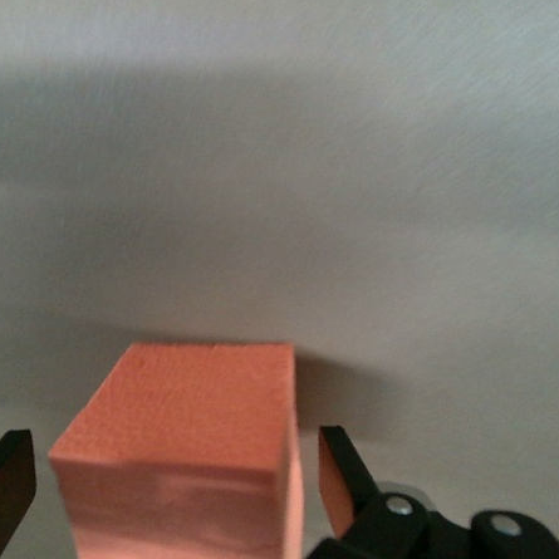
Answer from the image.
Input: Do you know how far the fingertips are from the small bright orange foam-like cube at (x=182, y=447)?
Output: approx 3.9 cm
